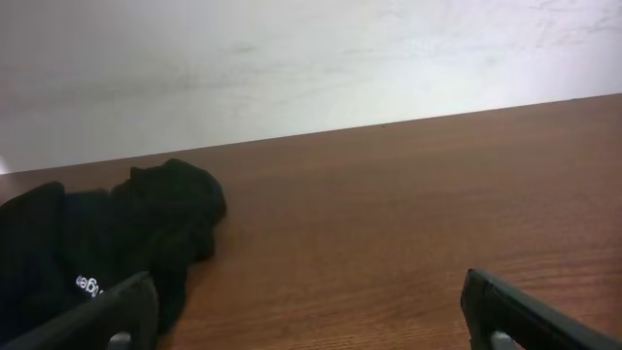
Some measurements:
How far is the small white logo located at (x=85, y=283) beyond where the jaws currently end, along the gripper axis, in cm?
12.3
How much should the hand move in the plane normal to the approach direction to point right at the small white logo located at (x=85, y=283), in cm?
18.9 to the left, 12.3 down
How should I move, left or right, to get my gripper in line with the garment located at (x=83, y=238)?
left
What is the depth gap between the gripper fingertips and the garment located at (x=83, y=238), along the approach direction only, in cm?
15.7
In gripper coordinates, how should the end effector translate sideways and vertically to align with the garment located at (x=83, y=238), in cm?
20.6 to the left, 10.3 down
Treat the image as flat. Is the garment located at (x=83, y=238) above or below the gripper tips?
above
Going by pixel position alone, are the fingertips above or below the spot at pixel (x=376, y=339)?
above
